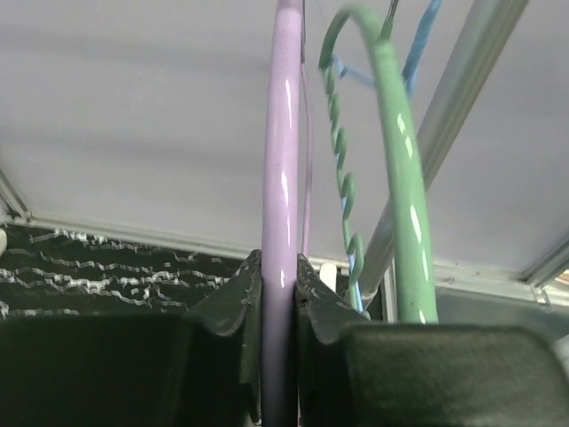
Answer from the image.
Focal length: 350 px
[INFO] the spot at pixel (188, 245) observed depth: 64 cm.
[INFO] the spot at pixel (64, 113) depth beyond the spot at pixel (316, 49): 11 cm.
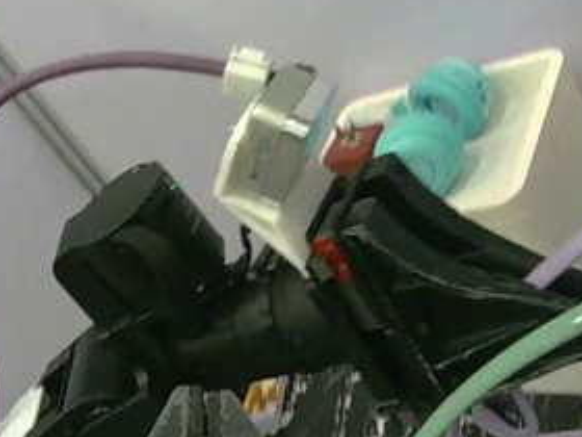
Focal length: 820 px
[INFO] the spot at pixel (63, 182) observed depth: 122 cm.
[INFO] the spot at pixel (570, 281) depth beyond the spot at pixel (560, 323): 5 cm.
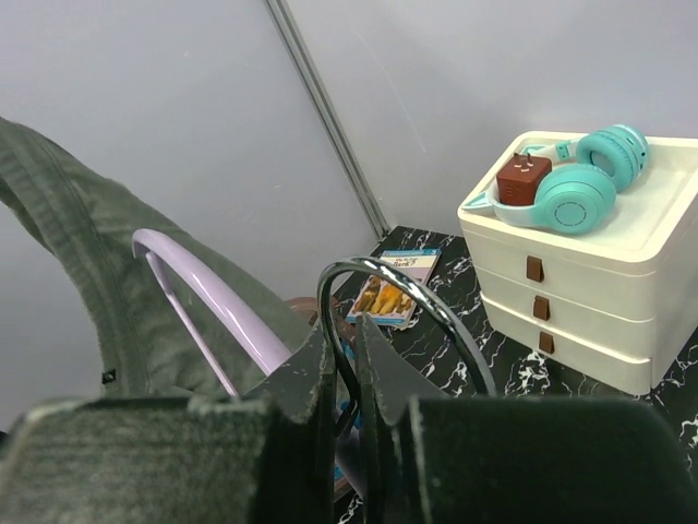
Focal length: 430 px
[INFO] the spot at pixel (184, 51) observed depth: 76 cm.
[INFO] the spot at pixel (176, 134) depth beyond the spot at pixel (327, 382): 69 cm.
